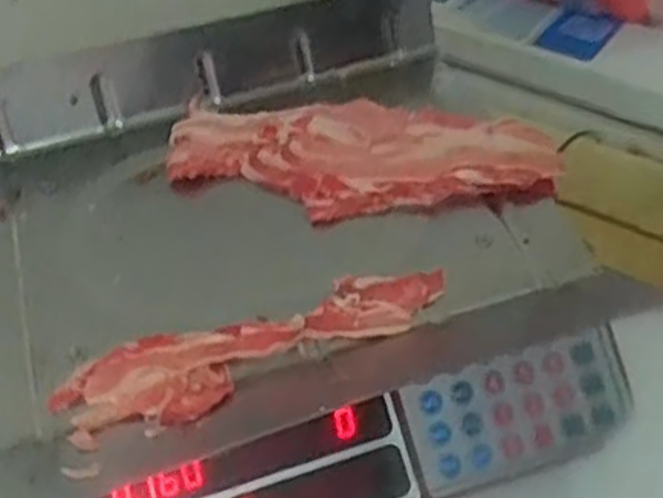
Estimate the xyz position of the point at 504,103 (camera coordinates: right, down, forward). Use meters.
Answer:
(0.173, -0.145, 0.906)

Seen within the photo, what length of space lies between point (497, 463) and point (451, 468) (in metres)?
0.028

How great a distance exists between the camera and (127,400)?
0.467m

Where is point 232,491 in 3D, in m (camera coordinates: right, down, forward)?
(-0.053, 0.131, 0.490)

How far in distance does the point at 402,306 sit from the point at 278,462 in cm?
11.0

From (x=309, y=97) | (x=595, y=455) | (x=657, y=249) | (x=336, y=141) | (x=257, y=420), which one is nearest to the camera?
(x=257, y=420)

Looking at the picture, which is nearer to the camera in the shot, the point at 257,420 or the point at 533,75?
the point at 257,420

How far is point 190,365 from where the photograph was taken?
0.481 meters

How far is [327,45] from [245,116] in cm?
8.8

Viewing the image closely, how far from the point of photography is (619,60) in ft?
2.823

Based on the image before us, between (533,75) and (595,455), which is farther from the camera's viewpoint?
(533,75)

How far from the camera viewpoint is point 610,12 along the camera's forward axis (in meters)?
0.902

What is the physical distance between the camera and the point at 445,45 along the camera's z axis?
0.904 m

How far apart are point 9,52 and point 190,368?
64.9cm

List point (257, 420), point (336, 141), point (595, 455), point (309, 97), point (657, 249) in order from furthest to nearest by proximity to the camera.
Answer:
point (657, 249), point (309, 97), point (336, 141), point (595, 455), point (257, 420)

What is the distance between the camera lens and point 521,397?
51.7 centimetres

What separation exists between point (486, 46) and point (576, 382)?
1.572 ft

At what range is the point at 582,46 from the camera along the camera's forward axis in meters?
0.895

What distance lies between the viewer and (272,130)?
0.617 m

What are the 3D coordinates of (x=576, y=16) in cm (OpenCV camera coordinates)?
(24.2, -23.0, 90.2)

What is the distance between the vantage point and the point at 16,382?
48.1 centimetres

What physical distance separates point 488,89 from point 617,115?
0.423 ft
